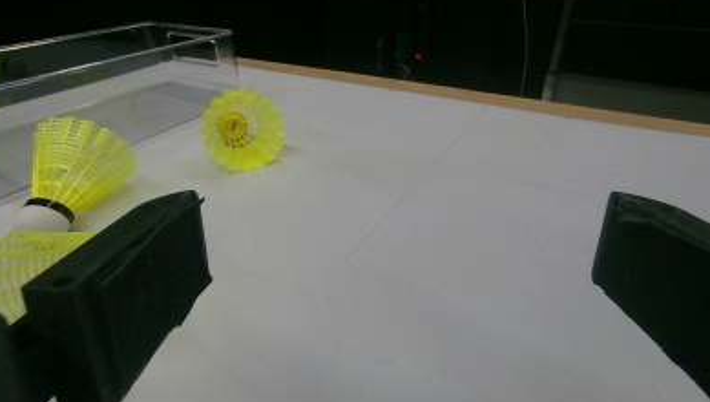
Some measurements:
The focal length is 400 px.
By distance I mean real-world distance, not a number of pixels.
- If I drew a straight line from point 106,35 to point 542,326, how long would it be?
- Around 50.6 cm
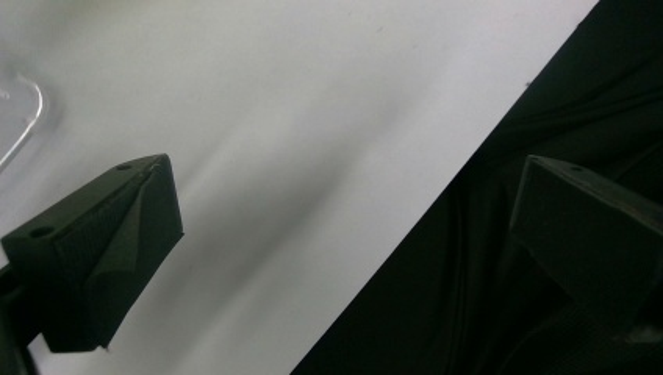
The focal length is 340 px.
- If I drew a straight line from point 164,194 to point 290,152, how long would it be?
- Around 5.6 cm
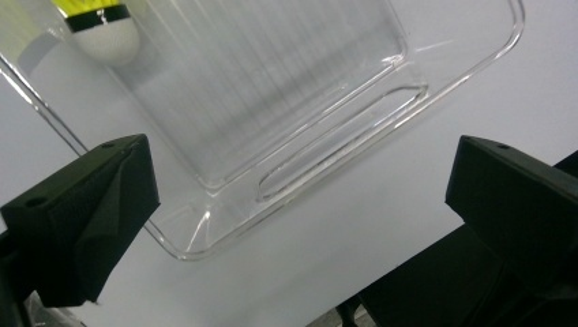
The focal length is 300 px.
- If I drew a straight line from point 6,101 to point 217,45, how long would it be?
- Around 11.4 cm
